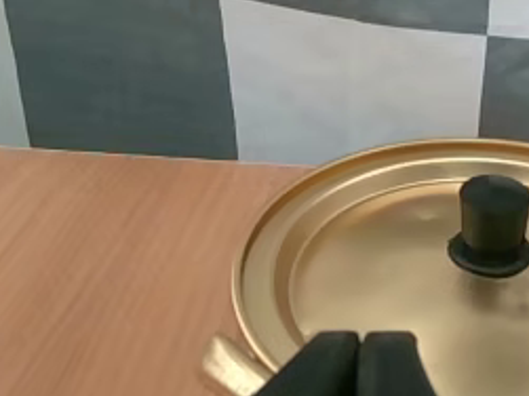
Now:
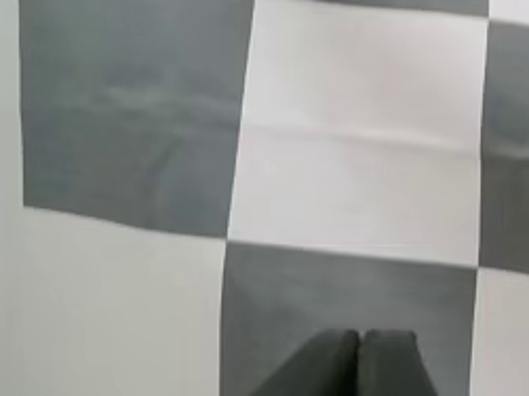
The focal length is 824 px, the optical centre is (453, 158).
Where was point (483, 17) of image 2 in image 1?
out of view
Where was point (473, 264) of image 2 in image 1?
out of view
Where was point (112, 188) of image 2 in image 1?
out of view
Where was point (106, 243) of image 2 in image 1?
out of view
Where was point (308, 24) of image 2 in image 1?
out of view
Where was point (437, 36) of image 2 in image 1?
out of view
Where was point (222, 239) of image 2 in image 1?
out of view
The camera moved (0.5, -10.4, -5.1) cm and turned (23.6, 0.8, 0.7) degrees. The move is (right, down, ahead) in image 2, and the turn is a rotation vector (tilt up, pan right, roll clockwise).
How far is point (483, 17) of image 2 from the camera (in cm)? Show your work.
Match in image 1: out of view, so can't triangulate
Depth by eye ≈ 49.6 cm
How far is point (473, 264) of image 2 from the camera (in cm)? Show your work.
Match in image 1: out of view, so can't triangulate
Depth by eye ≈ 51.3 cm
